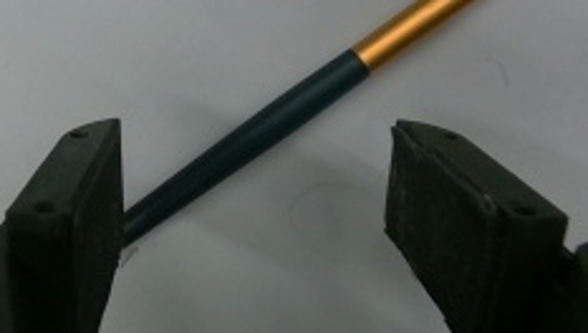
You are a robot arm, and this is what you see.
<question>Give me the range from the camera to pixel column 488, row 245. (Unit: meters) Tell me briefly.</question>
<answer>The camera sees pixel column 488, row 245 at a depth of 0.074m.</answer>
<question>Give the depth of pixel column 329, row 165 relative to the camera. (Unit: meters) Tell me briefly.</question>
<answer>Relative to the camera, pixel column 329, row 165 sits at a depth of 0.124m.</answer>
<question>Estimate the camera's range to pixel column 574, row 177. (Unit: meters) Tell me briefly.</question>
<answer>Seen from the camera, pixel column 574, row 177 lies at a depth of 0.128m.</answer>
<question>What is the Euclidean distance between pixel column 574, row 177 and pixel column 349, row 145, in meters? Tell me briefly.</question>
<answer>The 3D distance between pixel column 574, row 177 and pixel column 349, row 145 comes to 0.048m.</answer>
